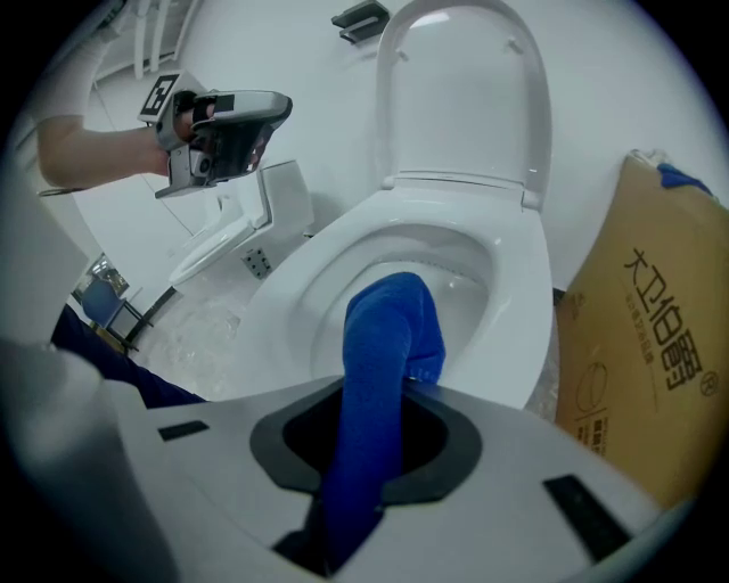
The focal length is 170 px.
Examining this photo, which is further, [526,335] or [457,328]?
[457,328]

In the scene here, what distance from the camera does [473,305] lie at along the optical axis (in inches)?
13.42

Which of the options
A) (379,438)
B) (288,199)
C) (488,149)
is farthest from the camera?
(288,199)

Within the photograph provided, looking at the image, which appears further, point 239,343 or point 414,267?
point 414,267

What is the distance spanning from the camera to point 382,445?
0.211ft

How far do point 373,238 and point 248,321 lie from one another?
26.3cm

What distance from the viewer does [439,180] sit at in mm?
330

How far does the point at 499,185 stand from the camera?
0.871ft

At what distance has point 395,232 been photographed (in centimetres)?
35.1

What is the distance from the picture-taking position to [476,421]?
0.051 meters

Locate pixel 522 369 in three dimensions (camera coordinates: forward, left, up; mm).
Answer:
(110, -131, -66)

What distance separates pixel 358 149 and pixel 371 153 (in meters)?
0.069

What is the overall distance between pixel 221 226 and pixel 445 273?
5.256 feet

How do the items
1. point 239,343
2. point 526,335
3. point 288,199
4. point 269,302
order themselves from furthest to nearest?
1. point 288,199
2. point 269,302
3. point 239,343
4. point 526,335

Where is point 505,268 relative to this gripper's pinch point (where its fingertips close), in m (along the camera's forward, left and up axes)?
(0.072, -0.175, 0.082)

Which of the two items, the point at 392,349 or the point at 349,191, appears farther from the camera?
the point at 349,191

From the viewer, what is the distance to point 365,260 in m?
0.365

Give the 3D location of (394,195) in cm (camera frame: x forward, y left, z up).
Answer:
(37.5, -6.3, 23.0)

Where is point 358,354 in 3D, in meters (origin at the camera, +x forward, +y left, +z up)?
(0.084, 0.005, -0.032)

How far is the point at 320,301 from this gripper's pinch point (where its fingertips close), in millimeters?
185

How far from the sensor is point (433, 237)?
0.333 meters

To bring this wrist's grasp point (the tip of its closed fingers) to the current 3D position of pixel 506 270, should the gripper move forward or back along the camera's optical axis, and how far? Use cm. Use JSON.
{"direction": "forward", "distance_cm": 6.9}

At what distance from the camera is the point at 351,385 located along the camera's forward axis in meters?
0.079

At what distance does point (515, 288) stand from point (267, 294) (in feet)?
0.982

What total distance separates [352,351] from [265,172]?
30.08 inches

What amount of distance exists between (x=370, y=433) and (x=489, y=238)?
0.909ft

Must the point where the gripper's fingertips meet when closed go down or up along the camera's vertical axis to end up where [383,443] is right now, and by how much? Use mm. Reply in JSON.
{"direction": "down", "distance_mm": 18}
